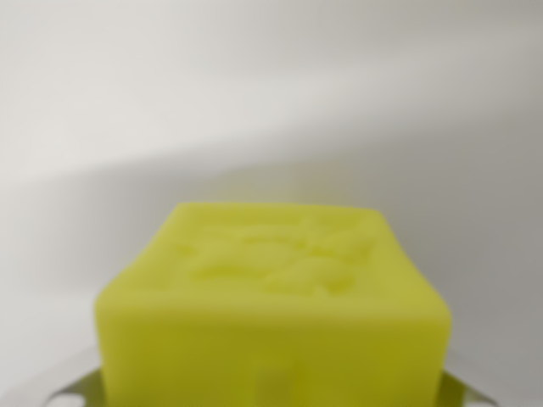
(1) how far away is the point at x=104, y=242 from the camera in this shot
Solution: 131 mm.
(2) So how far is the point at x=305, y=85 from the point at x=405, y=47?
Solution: 28 mm.
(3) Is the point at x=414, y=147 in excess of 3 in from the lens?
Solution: Yes.
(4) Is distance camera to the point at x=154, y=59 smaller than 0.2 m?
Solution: Yes.
